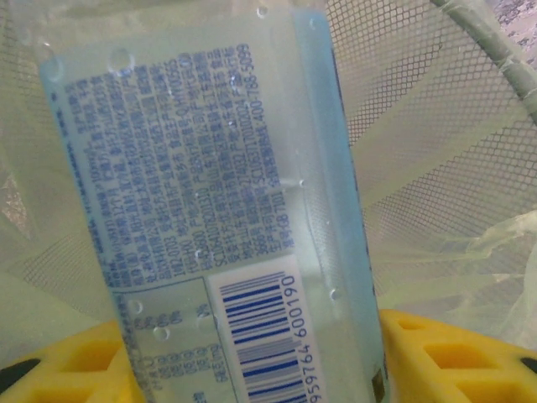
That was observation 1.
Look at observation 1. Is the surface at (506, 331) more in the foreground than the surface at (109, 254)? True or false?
false

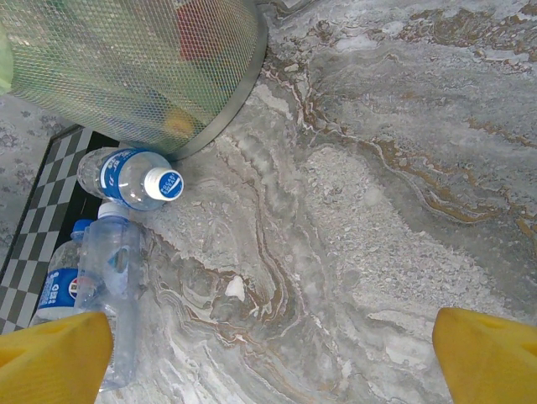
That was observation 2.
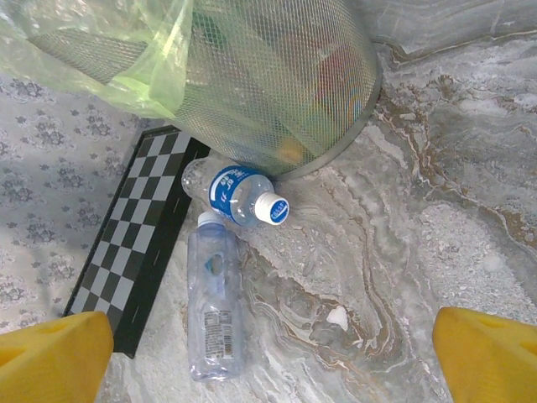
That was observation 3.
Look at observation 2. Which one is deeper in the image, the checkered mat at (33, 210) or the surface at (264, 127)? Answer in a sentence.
My answer is the checkered mat at (33, 210).

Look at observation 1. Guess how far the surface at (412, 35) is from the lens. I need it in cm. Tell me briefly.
16.3 cm.

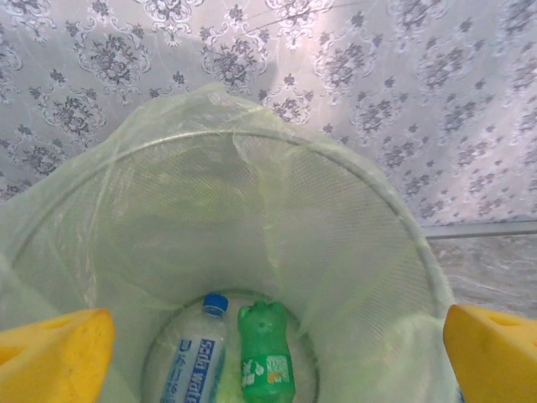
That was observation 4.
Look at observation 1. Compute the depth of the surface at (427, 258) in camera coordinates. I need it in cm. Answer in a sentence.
It's 18.7 cm away.

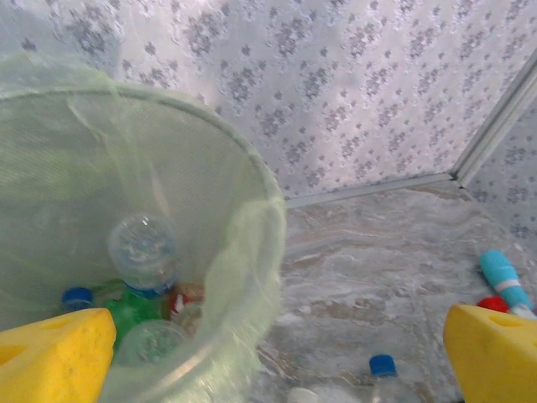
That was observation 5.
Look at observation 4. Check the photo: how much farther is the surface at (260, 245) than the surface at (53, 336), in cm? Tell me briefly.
Something like 28.0 cm.

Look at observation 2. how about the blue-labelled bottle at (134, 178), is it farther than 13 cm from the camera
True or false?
true

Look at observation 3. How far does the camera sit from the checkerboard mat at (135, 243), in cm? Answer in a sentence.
It's about 47.8 cm away.

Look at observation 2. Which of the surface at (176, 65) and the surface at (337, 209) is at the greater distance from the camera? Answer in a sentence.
The surface at (176, 65) is the farther one.

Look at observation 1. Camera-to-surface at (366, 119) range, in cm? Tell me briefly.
Approximately 20.7 cm.

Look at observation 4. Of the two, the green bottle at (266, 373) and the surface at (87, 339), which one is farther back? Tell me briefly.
The green bottle at (266, 373), I'd say.

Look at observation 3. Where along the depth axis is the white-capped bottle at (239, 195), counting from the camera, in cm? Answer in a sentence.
The depth is 34.4 cm.

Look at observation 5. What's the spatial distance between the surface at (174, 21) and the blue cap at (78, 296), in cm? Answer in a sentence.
The distance is about 33.8 cm.

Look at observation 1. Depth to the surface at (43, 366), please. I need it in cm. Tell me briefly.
6.2 cm from the camera.

